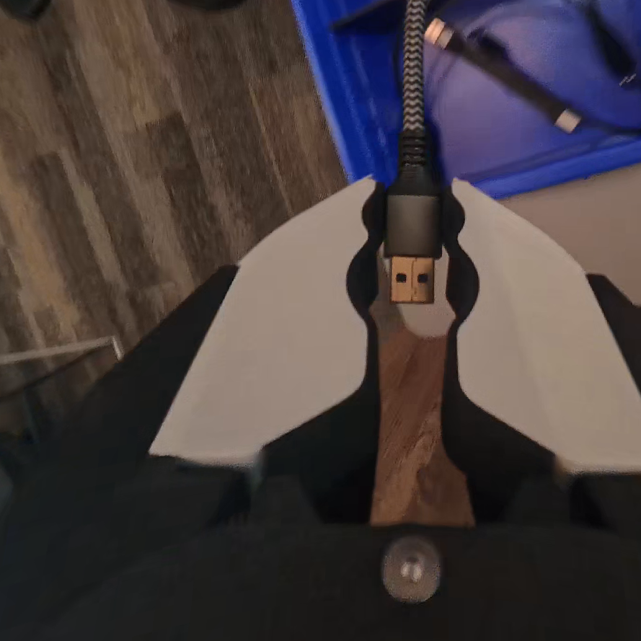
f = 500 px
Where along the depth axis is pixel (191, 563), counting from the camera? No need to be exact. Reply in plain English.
Somewhere near 6 centimeters.
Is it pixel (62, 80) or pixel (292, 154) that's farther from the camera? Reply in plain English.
The farther one is pixel (62, 80).
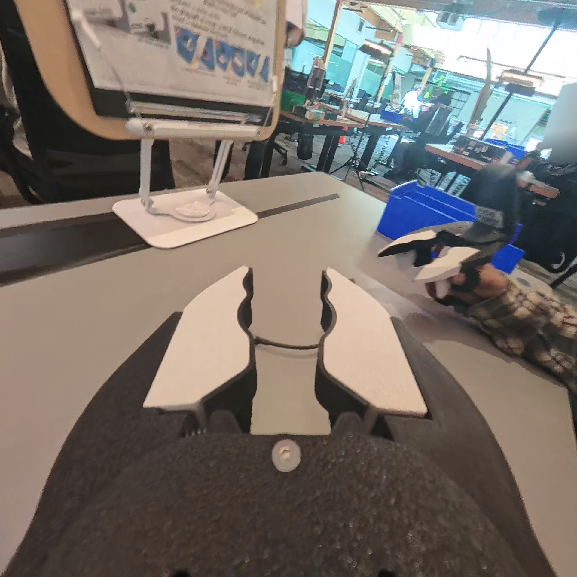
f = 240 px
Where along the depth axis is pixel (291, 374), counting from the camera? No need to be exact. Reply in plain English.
Somewhere near 27 centimeters.
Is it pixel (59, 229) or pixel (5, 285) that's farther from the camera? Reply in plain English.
The farther one is pixel (59, 229).
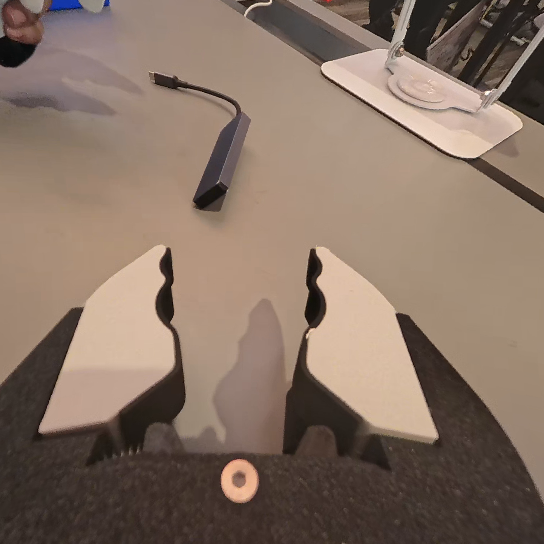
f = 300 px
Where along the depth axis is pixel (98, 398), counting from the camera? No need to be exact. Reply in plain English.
Somewhere near 6 centimeters.
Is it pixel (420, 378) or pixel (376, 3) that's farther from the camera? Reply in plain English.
The farther one is pixel (376, 3).
